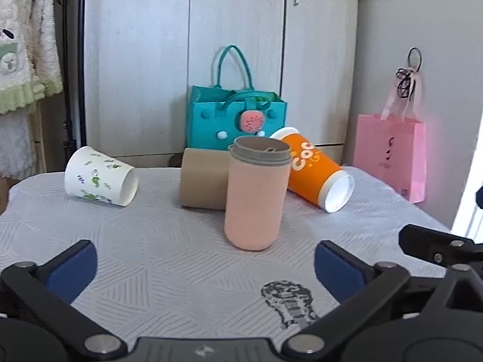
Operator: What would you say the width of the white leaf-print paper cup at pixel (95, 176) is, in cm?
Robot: 6.0 centimeters
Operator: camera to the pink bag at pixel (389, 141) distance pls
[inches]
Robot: 41.2 inches
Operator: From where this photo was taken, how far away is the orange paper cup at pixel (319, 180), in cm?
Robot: 44.6 centimeters
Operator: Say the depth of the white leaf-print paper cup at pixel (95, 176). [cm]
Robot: 42.2 centimeters
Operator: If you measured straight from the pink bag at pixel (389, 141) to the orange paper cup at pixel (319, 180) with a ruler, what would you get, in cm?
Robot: 77.2 centimeters
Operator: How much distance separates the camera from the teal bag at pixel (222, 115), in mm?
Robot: 995 millimeters
